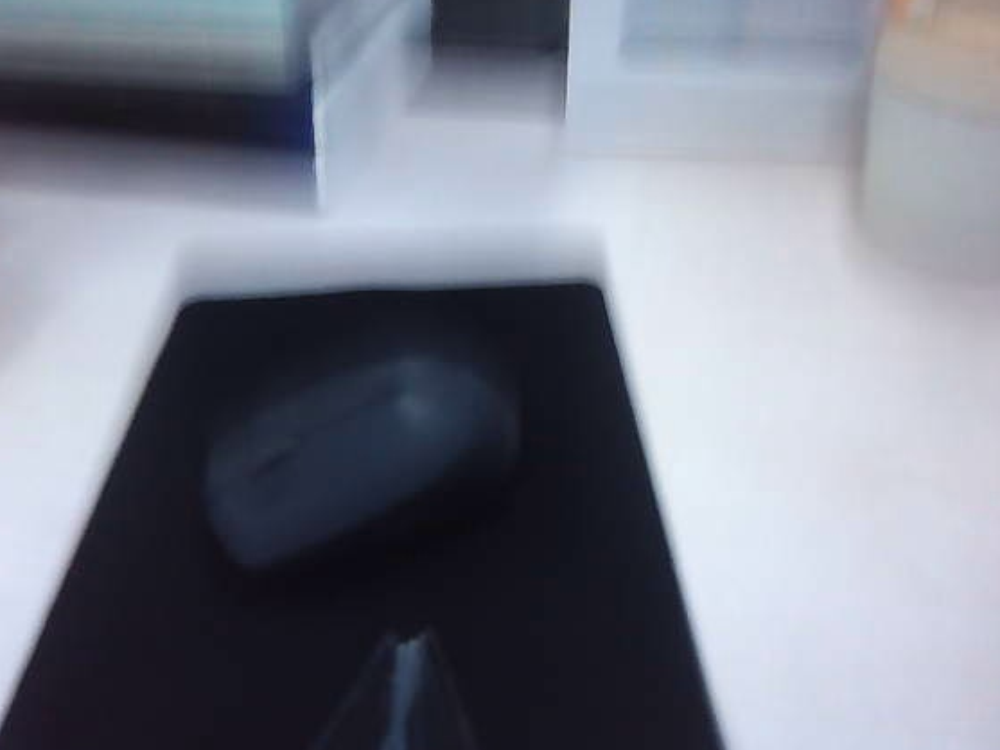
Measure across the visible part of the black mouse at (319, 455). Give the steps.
Actual span ≈ 9.6 cm
Endpoints: (206, 484), (518, 406)
Span in pixels = √((518 − 206)² + (484 − 406)²) = 322 px
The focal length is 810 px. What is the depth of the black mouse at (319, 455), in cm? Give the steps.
Distance from the camera = focal length × actual span / span in pixels = 810 × 9.6 / 322 = 24.1 cm
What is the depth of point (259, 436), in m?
0.243
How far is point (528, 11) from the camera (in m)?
0.569
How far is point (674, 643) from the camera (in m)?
0.217
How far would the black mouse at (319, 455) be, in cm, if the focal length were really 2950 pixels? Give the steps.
Distance from the camera = focal length × actual span / span in pixels = 2950 × 9.6 / 322 = 88.0 cm
